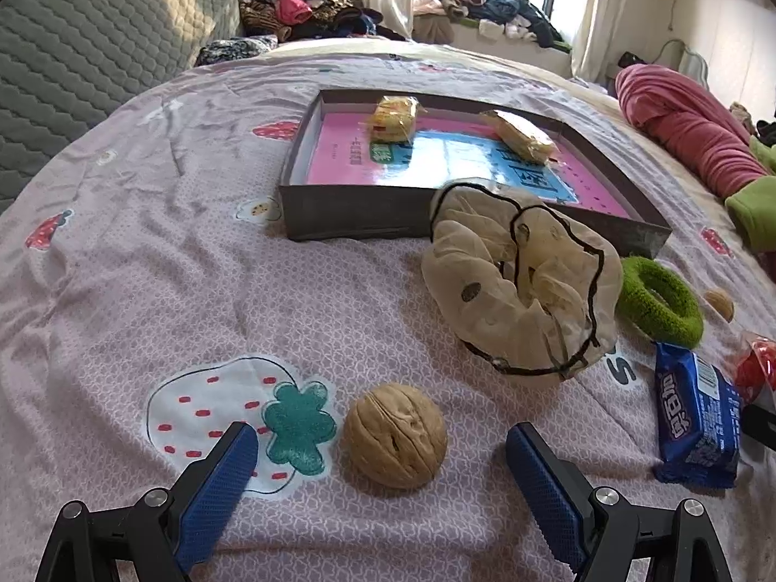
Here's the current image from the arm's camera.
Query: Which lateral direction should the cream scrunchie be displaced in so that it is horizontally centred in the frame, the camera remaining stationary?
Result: Left
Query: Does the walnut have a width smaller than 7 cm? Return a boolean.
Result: True
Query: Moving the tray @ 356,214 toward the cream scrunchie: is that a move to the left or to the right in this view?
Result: Right
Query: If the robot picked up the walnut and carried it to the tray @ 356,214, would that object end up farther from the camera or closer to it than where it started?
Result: Farther
